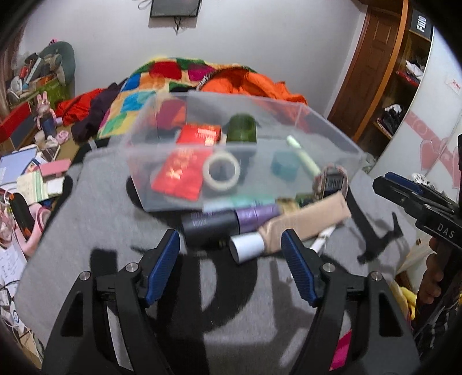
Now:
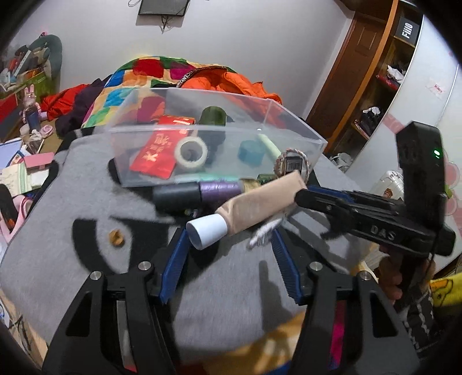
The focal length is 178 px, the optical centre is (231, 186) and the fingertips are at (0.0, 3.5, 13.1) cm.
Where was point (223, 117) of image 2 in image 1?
[253, 127]
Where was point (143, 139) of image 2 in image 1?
[165, 152]
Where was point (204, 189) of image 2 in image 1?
[241, 217]
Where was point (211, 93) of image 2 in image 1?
[235, 97]
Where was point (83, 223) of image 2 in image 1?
[103, 253]
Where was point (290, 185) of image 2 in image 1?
[332, 208]
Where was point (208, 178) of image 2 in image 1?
[242, 202]
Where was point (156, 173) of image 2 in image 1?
[181, 194]
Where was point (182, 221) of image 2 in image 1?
[215, 254]
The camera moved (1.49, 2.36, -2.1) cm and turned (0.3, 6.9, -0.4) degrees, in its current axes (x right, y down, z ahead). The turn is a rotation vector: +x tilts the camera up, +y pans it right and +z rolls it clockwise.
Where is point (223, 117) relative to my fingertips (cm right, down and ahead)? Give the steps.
Same point in image 1: (253, 127)
Lens distortion: too large to triangulate
Depth: about 26.3 cm
Right of the camera: about -1.2 cm
Down from the camera: about -10.8 cm
Offset = (right, down, depth) - fingertips = (-1.2, -10.8, 26.3) - (0.0, 3.5, 13.1) = (-1.2, -14.3, 13.2) cm
Is that point where the fingertips would close? no
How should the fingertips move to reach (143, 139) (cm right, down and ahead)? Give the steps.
Same point in image 1: (165, 152)
Lens distortion: too large to triangulate
Depth: about 14.5 cm
Right of the camera: about -8.0 cm
Down from the camera: about -4.3 cm
Offset = (right, down, depth) - fingertips = (-8.0, -4.3, 14.5) - (0.0, 3.5, 13.1) = (-8.0, -7.8, 1.4) cm
Is that point where the fingertips would close? no
